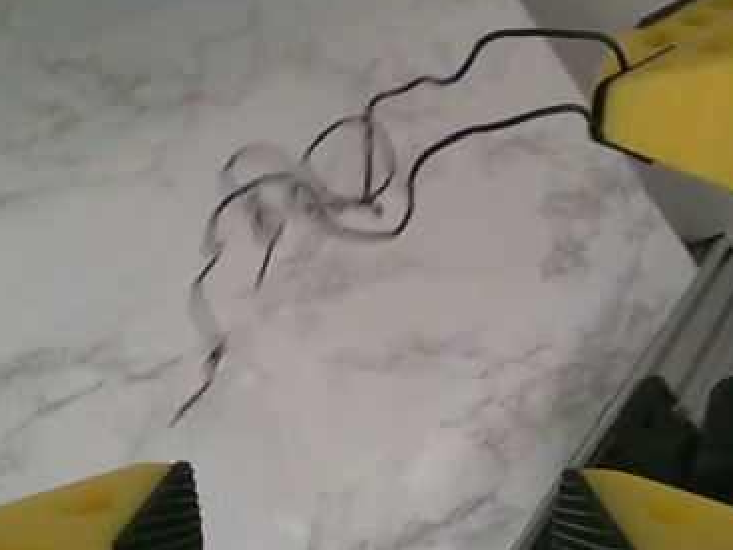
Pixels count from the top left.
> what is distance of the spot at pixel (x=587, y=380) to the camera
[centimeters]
55.4 centimeters
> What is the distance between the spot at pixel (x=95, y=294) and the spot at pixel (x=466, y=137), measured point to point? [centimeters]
30.0 centimeters
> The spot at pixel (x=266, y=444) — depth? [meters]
0.398 meters
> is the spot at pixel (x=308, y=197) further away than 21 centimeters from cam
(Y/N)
Y
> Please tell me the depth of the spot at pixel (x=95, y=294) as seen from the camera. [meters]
0.373 meters
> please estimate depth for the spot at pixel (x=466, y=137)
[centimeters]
56.6 centimeters
